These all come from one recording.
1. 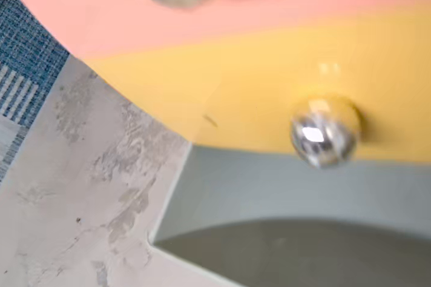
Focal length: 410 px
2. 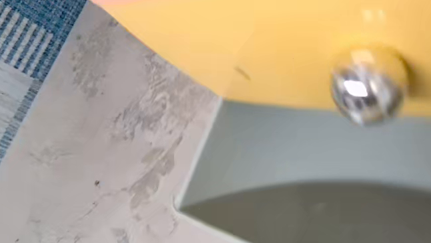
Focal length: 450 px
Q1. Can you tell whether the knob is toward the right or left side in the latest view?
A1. right

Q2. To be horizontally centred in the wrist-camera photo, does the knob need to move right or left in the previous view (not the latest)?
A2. left

